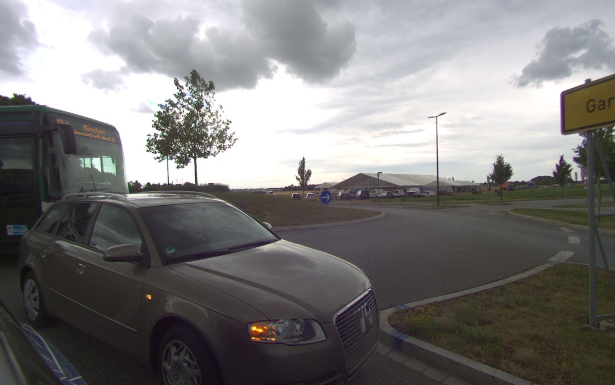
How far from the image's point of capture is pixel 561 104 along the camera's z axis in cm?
324

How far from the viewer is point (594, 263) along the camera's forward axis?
19.6 feet

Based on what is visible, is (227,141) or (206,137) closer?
(206,137)

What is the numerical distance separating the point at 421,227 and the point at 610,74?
940 centimetres

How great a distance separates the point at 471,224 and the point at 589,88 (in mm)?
10829

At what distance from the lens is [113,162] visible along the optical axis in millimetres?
8196

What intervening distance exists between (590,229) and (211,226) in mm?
13113

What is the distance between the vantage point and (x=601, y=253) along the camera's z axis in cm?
696

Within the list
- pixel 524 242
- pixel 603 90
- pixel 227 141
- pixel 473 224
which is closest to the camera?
pixel 603 90

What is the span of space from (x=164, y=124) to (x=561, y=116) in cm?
2075

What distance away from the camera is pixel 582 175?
91.9 ft

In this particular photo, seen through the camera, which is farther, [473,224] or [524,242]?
[473,224]

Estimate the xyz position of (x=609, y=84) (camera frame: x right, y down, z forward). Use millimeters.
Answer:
(2855, -965, 2973)

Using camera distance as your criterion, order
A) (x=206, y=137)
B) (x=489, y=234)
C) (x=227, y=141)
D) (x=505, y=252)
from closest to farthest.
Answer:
(x=505, y=252)
(x=489, y=234)
(x=206, y=137)
(x=227, y=141)

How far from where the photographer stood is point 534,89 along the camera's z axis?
11.4ft

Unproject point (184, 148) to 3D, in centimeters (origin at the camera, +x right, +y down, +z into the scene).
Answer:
(-744, -264, 2006)

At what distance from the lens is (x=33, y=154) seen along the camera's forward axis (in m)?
5.83

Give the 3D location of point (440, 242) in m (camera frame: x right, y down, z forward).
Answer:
(3.70, 1.32, 8.56)

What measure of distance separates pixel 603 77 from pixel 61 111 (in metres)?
8.41

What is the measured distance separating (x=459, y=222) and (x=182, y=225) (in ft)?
42.0

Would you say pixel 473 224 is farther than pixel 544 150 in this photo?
Yes

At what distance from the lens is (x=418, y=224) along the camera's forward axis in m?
13.2

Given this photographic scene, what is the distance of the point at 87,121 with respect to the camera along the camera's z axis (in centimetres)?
717
